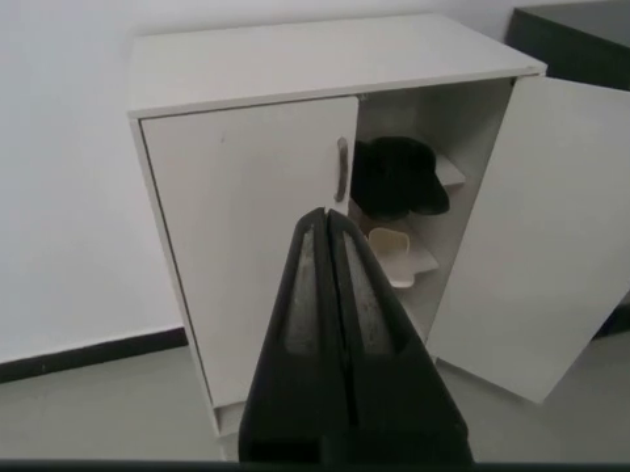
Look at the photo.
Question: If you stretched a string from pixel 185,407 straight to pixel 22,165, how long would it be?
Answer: 718 mm

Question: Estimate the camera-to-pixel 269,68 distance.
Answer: 589 mm

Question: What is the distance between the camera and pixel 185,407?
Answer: 1128 mm

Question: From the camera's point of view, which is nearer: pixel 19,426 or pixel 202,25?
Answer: pixel 202,25

